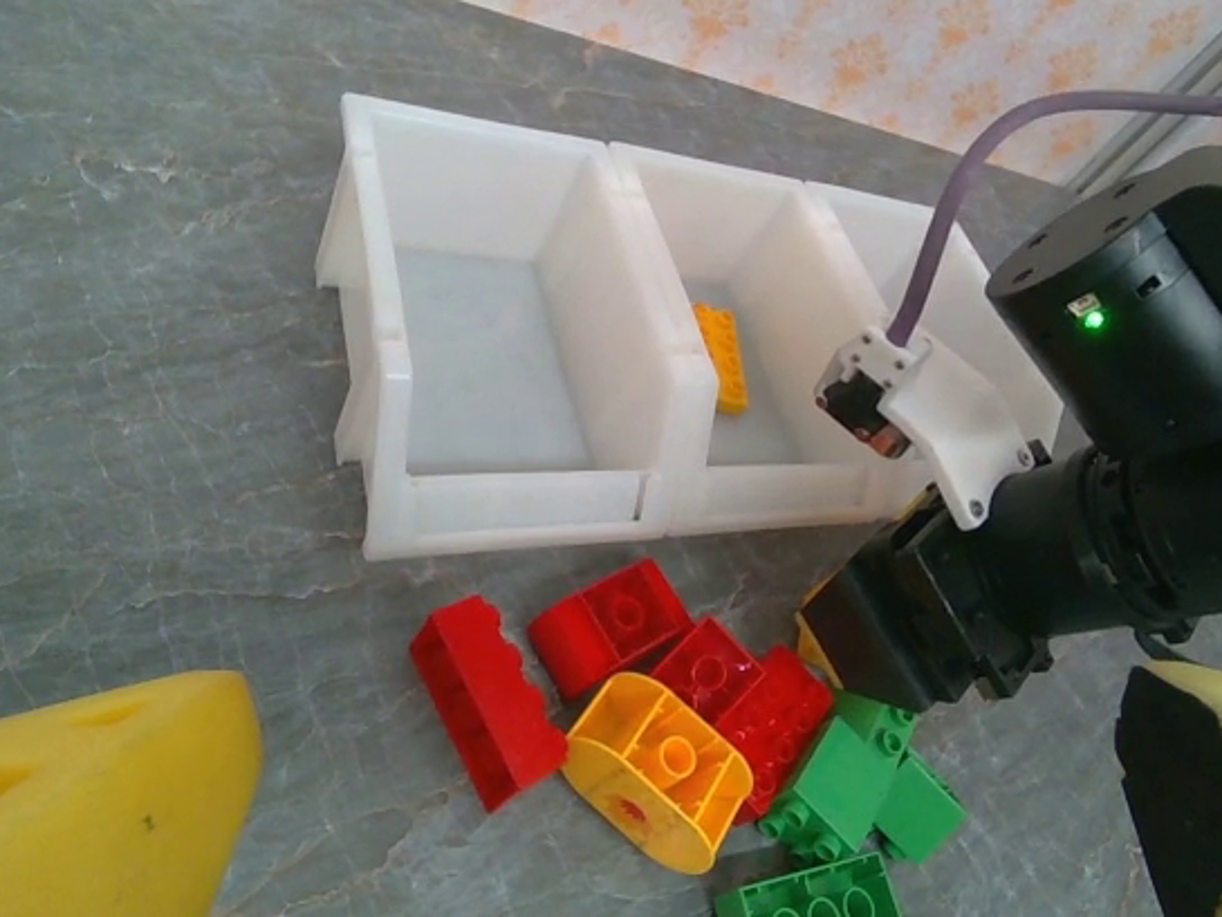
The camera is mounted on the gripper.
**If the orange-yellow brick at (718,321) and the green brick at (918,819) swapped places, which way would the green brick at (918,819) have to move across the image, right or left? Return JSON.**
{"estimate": "left"}

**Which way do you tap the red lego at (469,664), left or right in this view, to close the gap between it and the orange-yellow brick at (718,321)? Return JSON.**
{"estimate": "right"}

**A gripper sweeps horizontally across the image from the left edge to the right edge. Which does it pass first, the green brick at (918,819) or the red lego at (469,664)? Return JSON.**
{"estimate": "the red lego"}

